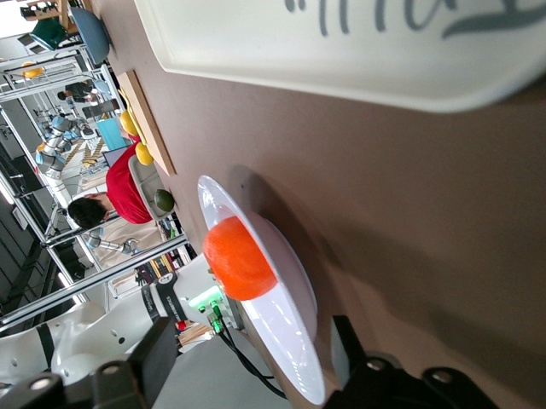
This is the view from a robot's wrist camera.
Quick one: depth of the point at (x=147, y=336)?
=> 13 centimeters
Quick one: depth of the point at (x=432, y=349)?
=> 15 centimeters
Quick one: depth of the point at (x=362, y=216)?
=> 16 centimeters
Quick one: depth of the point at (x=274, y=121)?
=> 20 centimeters
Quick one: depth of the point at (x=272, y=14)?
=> 15 centimeters
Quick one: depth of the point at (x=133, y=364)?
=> 11 centimeters
